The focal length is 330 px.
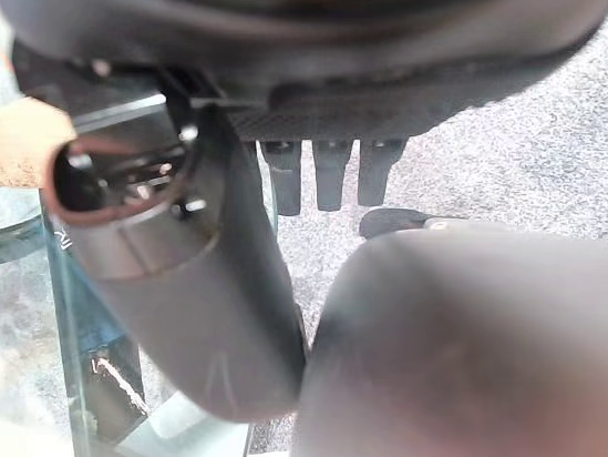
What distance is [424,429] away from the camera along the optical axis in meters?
0.07

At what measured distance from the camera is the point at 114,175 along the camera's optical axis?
0.05m

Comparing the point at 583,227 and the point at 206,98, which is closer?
the point at 206,98

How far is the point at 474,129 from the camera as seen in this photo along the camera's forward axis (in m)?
0.57

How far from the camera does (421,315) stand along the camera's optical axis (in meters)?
0.09

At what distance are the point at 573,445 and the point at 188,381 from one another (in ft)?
0.33

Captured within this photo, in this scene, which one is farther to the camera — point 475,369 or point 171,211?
point 475,369

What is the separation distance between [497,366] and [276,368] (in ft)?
0.17

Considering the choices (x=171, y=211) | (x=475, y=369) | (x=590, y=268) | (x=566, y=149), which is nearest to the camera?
(x=171, y=211)

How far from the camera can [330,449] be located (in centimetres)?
7.7

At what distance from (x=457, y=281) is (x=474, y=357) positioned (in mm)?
22

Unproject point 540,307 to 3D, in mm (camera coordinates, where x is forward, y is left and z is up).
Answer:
(91, -64, -21)

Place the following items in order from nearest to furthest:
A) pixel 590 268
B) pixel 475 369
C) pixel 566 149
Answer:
pixel 475 369 < pixel 590 268 < pixel 566 149

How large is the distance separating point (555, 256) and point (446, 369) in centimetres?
6.7

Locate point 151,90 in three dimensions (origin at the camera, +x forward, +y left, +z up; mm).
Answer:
(50, 23, 20)

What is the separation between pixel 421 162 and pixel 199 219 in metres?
0.59

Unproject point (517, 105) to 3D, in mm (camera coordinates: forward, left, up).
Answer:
(554, -346, 198)

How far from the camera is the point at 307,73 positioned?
0.05 meters

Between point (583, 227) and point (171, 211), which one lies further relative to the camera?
point (583, 227)

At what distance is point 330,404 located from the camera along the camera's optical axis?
0.08m

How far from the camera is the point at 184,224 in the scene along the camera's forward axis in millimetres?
51

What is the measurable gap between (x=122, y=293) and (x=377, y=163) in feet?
0.28

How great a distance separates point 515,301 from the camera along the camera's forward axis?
91 mm
